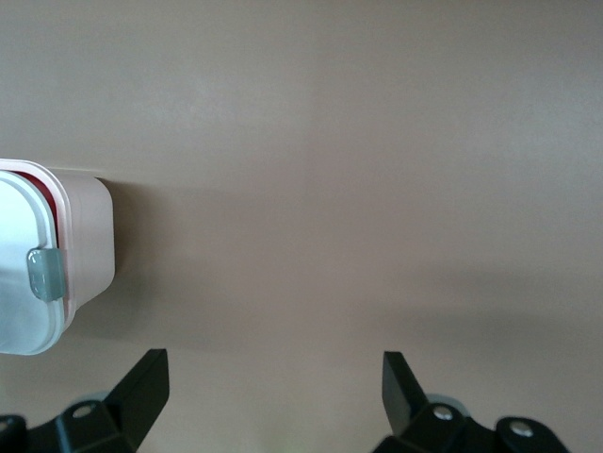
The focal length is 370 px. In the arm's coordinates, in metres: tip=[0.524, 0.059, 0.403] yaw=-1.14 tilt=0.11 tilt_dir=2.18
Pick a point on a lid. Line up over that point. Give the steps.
Lid: at (32, 273)
Spot straight below the gripper: (323, 231)
Error right in the image ~ -0.342 m
Error up in the image ~ -0.029 m
Image right, in the arm's axes = (cos(yaw), sin(yaw)) = (cos(-1.14), sin(-1.14)) = (0.418, -0.909)
Image up, in the arm's axes = (-sin(yaw), cos(yaw)) = (0.909, 0.418)
Move = error right * image right + error up * image up = -0.342 * (0.418, -0.909) + (-0.029) * (0.909, 0.418) = (-0.169, 0.299) m
Goal = tip + move = (0.524, 0.059) + (-0.169, 0.299) = (0.355, 0.358) m
Length of the move = sqrt((-0.169)**2 + 0.299**2) = 0.343 m
Already lined up (within 0.02 m)? 0.343 >= 0.02, so no
